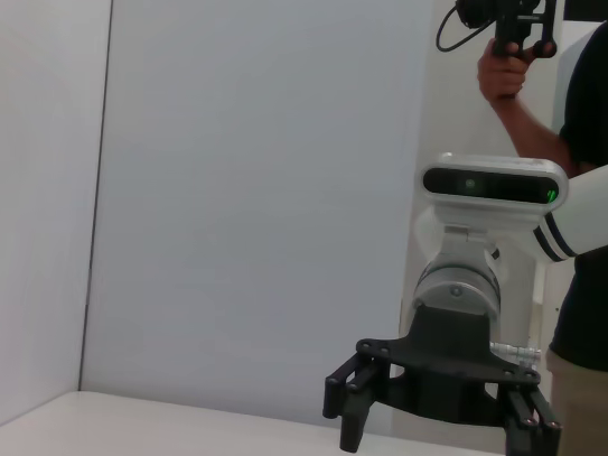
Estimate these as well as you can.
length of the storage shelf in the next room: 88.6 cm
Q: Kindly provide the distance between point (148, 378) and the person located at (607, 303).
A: My estimate is 62.9 cm.
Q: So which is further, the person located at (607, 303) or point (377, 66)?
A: Farther: the person located at (607, 303)
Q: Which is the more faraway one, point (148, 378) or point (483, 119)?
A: Point (483, 119) lies farther out.
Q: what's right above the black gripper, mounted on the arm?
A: a rounded camera-like bar with a dark front
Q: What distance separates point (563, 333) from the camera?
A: The depth is 102.5 cm.
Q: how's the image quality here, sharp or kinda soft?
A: it's a bit soft and grainy, but the main shapes are still easy to make out.
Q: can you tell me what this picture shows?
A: a white robot arm with a black gripper over a white surface, with pale panels behind it and a person in dark clothing partly in view holding up a black device.
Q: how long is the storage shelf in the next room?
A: the storage shelf in the next room is 88.6 cm long.
